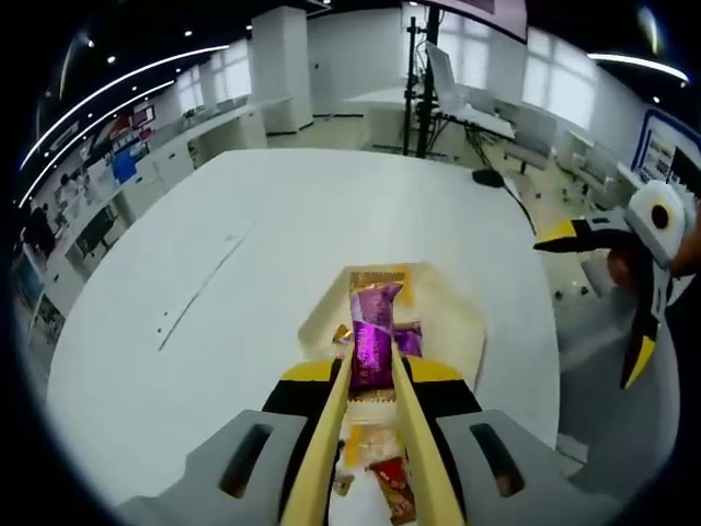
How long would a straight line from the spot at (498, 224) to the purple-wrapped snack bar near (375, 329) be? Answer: 42.1 cm
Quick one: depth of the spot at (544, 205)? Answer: 186.1 cm
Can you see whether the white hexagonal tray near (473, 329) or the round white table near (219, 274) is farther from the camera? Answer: The round white table
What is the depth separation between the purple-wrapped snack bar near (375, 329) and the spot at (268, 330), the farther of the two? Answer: 14.6 cm
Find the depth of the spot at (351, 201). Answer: 48.5 cm
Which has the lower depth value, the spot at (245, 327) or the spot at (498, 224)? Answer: The spot at (245, 327)
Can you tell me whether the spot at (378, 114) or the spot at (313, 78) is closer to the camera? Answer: The spot at (378, 114)
